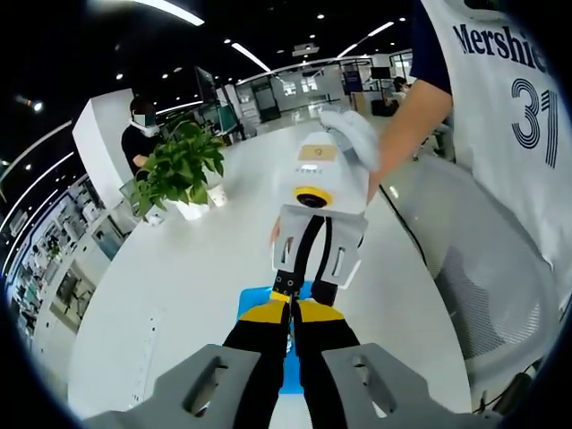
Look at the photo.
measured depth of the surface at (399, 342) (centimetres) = 18.8
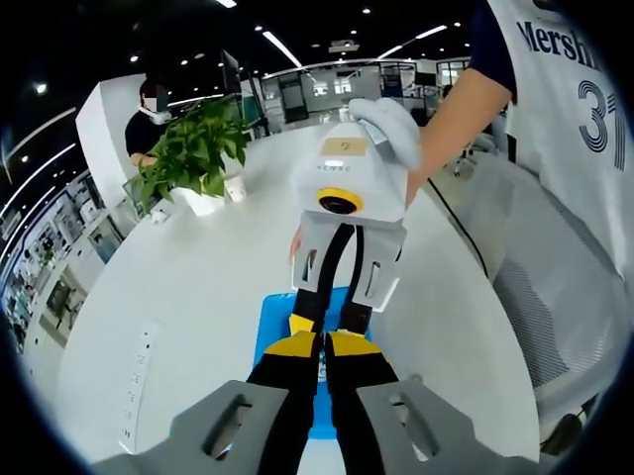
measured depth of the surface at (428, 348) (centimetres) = 20.2
